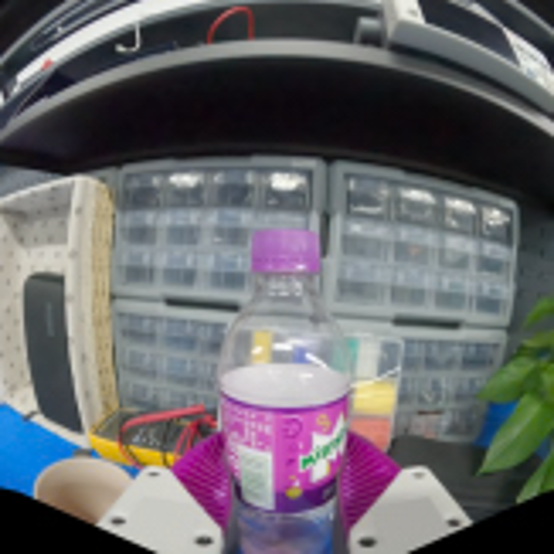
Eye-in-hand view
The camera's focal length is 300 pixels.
How far back from the lens is pixel x=270, y=175? A rough figure will do.
approximately 339mm
How far back from the lens is pixel x=365, y=134? A rough figure will do.
approximately 374mm
How far back from the lens is pixel x=229, y=117? A rough figure will do.
approximately 354mm
How far back from the lens is pixel x=304, y=416? A rough figure will do.
approximately 95mm
